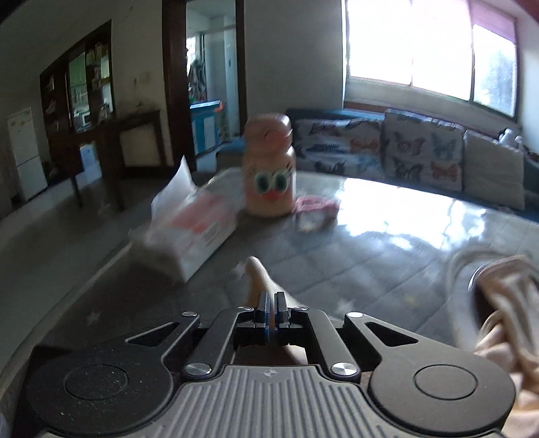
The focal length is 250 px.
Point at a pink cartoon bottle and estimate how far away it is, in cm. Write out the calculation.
Location: (268, 157)
Edge pixels: (243, 166), (295, 164)
Size in the image = √((295 - 243)² + (166 - 164)²) = 52 px
Actual size ≈ 7.6 cm
Depth = focal length · actual size / size in the image = 250 · 7.6 / 52 = 36.5 cm
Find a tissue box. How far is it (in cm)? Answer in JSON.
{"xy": [177, 245], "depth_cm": 24.9}
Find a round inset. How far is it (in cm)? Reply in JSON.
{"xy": [442, 382], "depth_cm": 4.6}
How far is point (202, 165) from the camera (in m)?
2.741
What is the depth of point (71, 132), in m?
2.757
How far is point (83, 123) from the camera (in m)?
2.925
